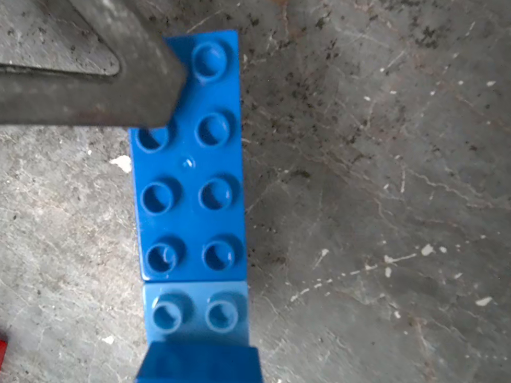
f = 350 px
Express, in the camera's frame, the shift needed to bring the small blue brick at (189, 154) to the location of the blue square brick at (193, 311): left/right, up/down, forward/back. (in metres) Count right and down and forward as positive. [0.001, 0.041, 0.006]
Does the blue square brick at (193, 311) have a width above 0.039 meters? No
